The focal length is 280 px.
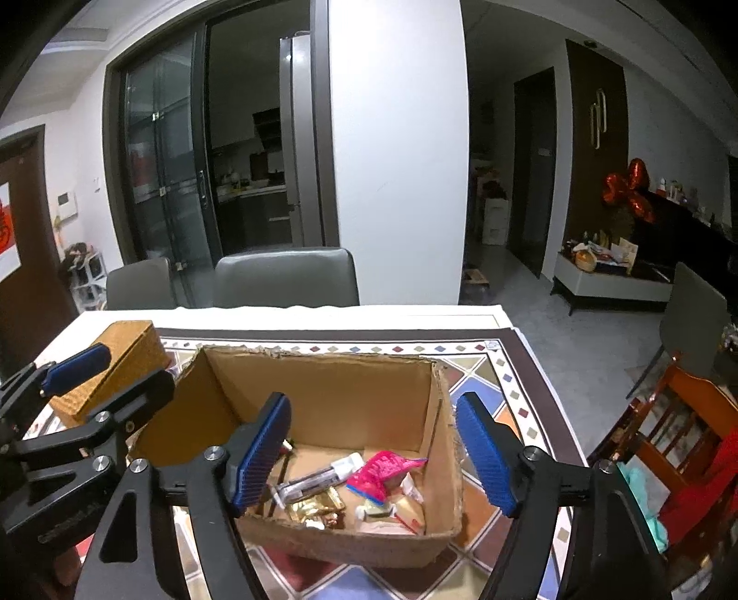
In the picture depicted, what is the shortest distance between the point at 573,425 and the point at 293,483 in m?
1.357

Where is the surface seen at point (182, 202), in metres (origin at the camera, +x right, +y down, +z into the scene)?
(-1.103, -0.666, 1.278)

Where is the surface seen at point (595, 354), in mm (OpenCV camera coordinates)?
(1446, 239, 1433)

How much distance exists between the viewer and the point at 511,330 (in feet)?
1.642

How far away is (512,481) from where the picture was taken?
0.068 metres

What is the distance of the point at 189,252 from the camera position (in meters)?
1.449

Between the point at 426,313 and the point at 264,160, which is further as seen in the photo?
the point at 264,160

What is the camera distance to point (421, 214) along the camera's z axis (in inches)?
46.94

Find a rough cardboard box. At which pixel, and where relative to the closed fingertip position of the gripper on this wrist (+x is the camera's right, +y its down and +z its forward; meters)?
[322, 461], offset (-0.059, 0.126, 0.160)

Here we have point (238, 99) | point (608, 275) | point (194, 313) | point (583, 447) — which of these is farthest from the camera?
point (238, 99)

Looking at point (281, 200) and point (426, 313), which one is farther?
point (281, 200)

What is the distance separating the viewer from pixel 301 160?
4.055 feet

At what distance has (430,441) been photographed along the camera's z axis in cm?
23.6

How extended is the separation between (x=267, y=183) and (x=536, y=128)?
3109 millimetres

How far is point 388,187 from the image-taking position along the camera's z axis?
113.3 centimetres

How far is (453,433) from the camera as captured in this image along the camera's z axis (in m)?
0.163

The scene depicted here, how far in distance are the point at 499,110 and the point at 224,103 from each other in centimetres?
336.4

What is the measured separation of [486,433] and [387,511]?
206 mm
